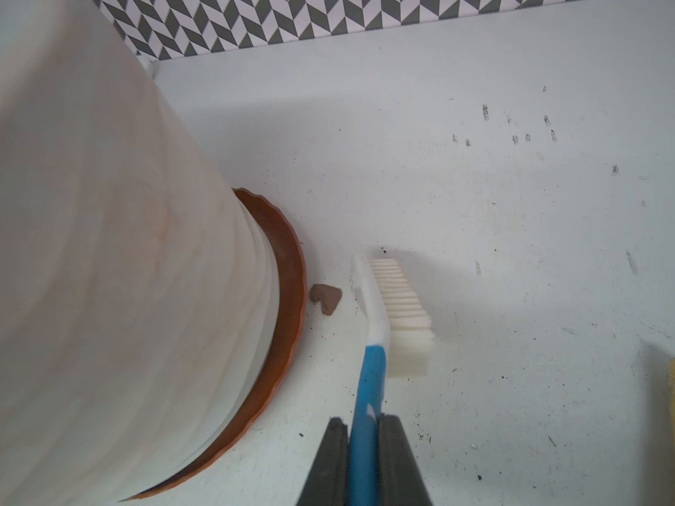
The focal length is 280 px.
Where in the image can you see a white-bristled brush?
(403, 316)

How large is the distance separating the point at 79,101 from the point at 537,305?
23.6 centimetres

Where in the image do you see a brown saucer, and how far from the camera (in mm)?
(286, 302), 196 mm

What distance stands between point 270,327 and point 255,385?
0.034m

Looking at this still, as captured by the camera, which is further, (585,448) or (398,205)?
(398,205)

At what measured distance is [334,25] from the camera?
1.312 feet

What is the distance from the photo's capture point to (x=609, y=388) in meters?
0.154

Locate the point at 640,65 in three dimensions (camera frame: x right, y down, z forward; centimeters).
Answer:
(28.6, -16.6, 26.6)

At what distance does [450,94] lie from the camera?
292mm

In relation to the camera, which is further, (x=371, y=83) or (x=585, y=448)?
(x=371, y=83)

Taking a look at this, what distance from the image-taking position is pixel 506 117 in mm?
263

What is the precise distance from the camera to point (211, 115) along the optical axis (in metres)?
0.349

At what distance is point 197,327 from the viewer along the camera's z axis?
4.76 inches

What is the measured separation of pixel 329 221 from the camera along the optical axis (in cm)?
24.2

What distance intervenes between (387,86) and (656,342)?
0.301 metres

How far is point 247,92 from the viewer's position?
36.0cm

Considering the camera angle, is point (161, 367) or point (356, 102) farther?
point (356, 102)

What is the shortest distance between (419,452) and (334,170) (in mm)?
216

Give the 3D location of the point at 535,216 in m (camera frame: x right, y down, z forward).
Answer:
(0.150, -0.026, 0.211)
